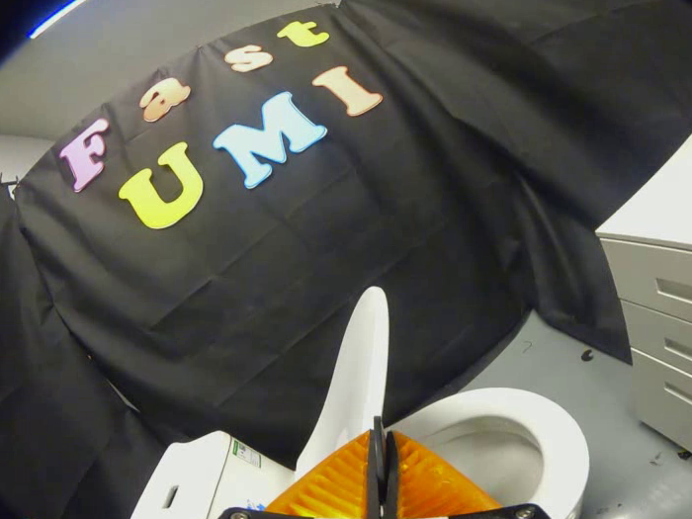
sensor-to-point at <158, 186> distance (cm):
107.8
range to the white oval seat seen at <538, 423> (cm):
29.2
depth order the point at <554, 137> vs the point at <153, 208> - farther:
point at <153, 208>
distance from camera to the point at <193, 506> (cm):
26.6
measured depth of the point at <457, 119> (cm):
107.2
